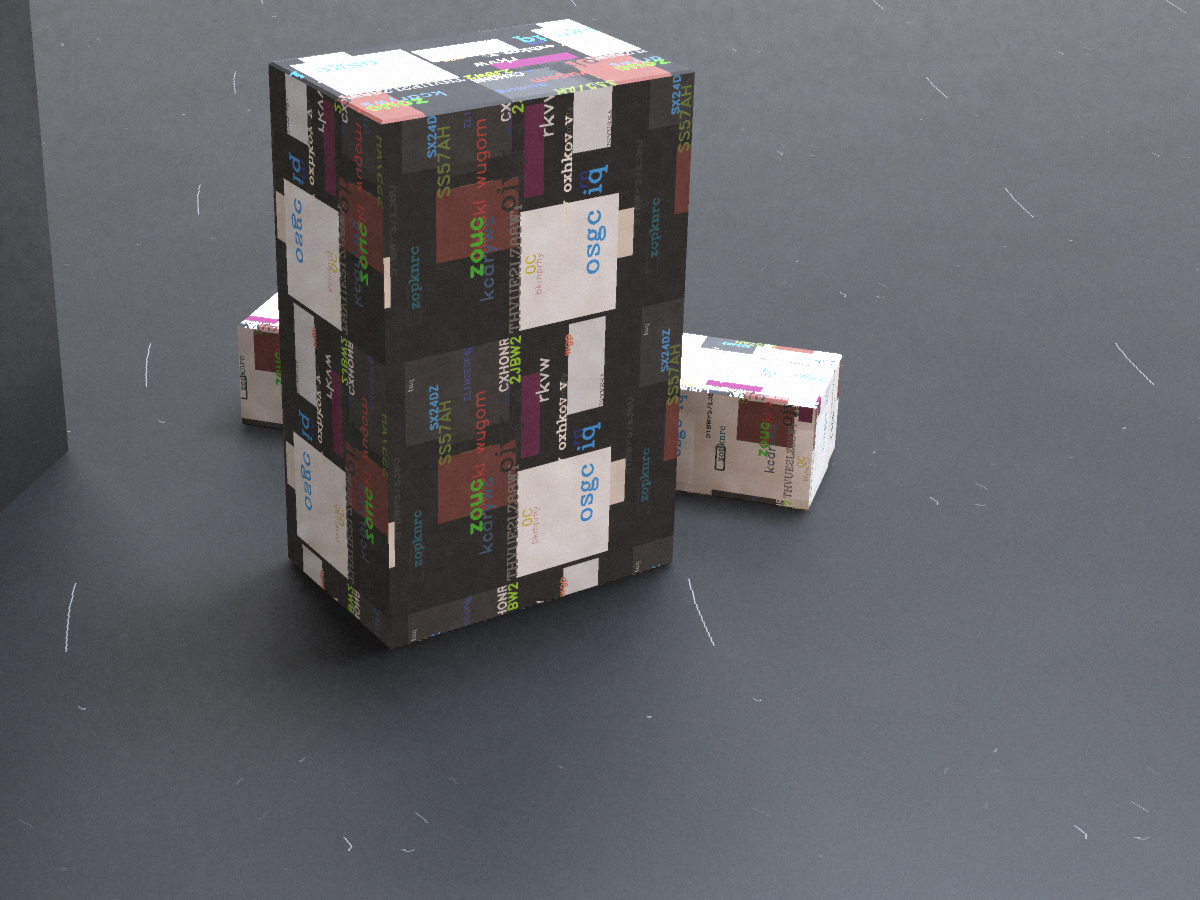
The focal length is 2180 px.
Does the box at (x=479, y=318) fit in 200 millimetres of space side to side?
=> yes
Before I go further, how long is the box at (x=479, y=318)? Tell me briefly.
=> around 173 millimetres
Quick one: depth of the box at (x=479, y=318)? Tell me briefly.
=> 612 millimetres.
